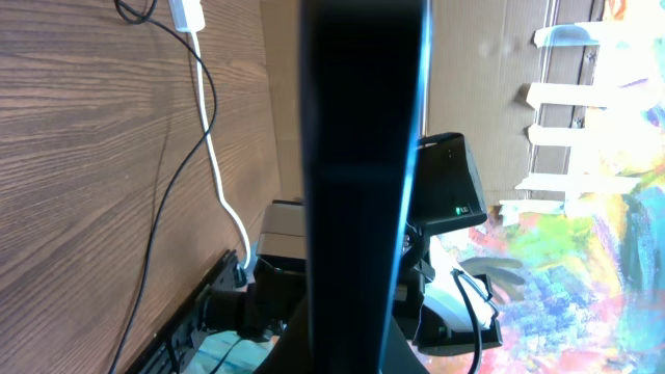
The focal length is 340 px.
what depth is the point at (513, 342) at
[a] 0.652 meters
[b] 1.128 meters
b
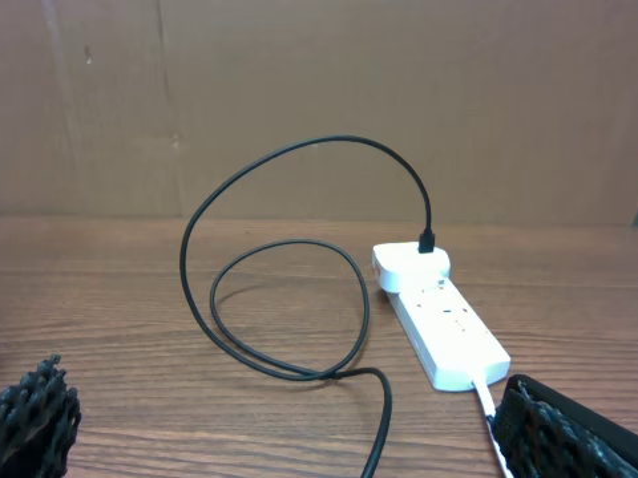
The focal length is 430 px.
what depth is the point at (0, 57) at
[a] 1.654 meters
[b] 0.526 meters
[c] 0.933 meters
b
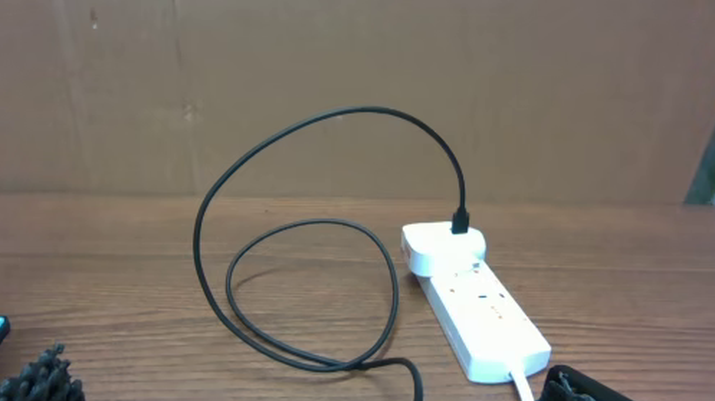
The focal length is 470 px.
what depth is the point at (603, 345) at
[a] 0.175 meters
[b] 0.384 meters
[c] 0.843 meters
b
